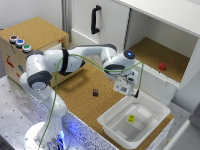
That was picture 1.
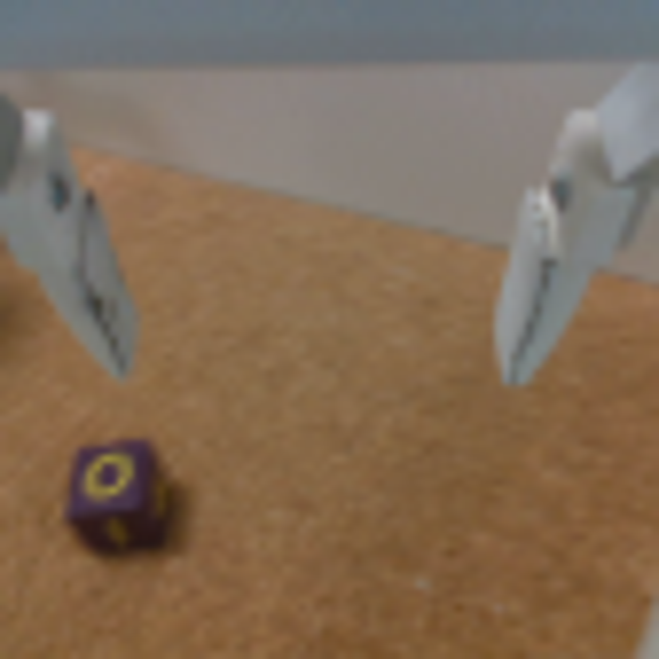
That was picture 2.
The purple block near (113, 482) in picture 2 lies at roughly 0.359 metres from the camera.
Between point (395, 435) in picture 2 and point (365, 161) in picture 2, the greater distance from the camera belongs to point (365, 161) in picture 2.
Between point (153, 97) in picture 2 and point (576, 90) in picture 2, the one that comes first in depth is point (576, 90) in picture 2.
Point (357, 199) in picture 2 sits 0.497 metres from the camera.
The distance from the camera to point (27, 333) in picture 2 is 0.464 metres.
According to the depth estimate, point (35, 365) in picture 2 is 0.448 metres from the camera.
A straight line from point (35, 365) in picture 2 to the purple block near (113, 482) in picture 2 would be 0.120 metres long.
